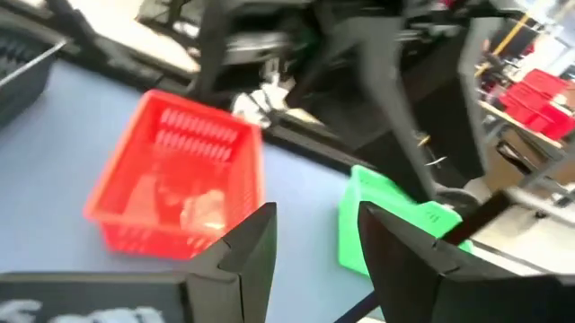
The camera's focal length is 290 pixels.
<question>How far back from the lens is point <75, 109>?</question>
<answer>29.1 centimeters</answer>
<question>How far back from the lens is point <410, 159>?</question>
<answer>12.6 centimeters</answer>
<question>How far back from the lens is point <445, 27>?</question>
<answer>16.2 centimeters</answer>
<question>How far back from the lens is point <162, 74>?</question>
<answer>36.8 centimeters</answer>
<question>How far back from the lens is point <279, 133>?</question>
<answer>39.1 centimeters</answer>
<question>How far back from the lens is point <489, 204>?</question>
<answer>14.3 centimeters</answer>
